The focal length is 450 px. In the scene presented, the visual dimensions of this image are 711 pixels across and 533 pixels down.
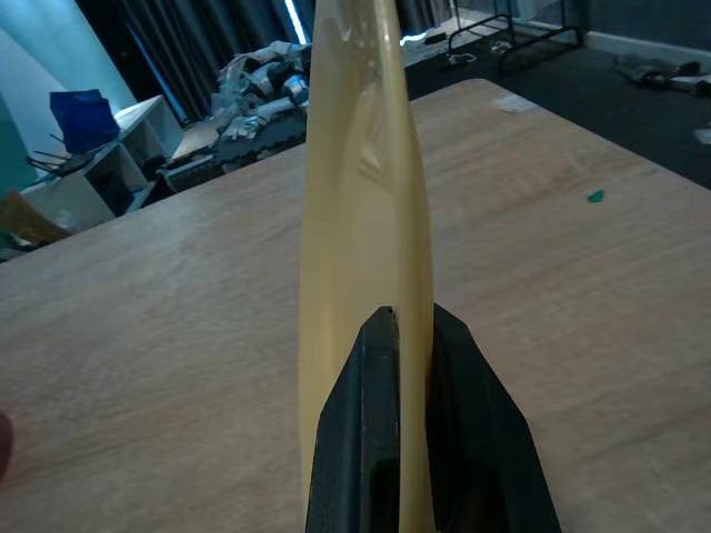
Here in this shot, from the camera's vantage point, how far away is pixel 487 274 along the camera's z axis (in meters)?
0.261

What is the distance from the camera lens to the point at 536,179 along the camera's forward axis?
32.4 centimetres

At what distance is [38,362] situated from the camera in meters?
0.361

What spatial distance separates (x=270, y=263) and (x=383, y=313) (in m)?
0.277

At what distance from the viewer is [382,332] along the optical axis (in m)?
0.083

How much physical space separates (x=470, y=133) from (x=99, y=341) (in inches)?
14.43

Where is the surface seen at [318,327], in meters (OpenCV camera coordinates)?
(-0.017, 0.029, 0.196)

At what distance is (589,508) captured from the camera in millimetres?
152

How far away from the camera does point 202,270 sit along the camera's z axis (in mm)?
393

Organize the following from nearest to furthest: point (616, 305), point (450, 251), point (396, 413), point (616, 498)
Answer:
point (396, 413) → point (616, 498) → point (616, 305) → point (450, 251)

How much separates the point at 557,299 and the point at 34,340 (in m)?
0.420

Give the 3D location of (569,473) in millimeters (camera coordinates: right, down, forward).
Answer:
(76, 76, 162)

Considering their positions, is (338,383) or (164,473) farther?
(164,473)

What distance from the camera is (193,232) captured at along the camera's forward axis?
0.470 meters

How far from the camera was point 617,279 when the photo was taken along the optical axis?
0.225 meters

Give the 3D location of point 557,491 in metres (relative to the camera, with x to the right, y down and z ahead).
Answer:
(0.071, 0.082, 0.160)

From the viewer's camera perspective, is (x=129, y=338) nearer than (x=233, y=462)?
No

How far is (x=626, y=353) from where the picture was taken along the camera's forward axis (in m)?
0.191

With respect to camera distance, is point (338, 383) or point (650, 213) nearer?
point (338, 383)

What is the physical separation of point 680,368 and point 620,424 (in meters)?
0.036

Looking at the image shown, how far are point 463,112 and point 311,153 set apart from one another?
12.97 inches

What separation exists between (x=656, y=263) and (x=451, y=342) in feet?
0.642

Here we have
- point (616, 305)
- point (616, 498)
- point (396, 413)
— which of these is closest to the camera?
point (396, 413)
